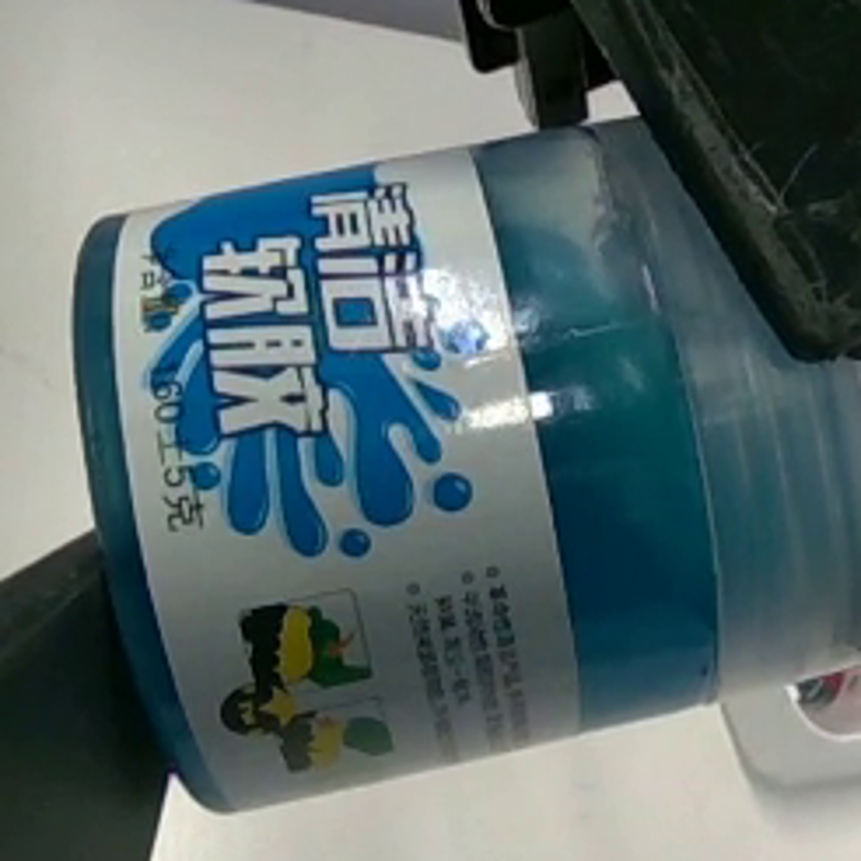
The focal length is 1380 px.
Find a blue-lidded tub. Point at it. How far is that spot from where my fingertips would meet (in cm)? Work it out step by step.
Where the fingertips would meet: pixel (529, 534), depth ≈ 14.9 cm
Blue-lidded tub: pixel (470, 474), depth ≈ 11.3 cm
Forward = object depth - fingertip depth = 11.3 - 14.9 = -3.6 cm
Right of the fingertips ≈ -0.3 cm
Down from the fingertips ≈ -0.9 cm
Total distance = sqrt(forward^2 + right^2 + down^2) = sqrt((-3.6)^2 + (-0.3)^2 + (-0.9)^2) = 3.7 cm
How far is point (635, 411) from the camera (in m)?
0.116
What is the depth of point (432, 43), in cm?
79.0
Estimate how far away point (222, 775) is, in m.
0.120
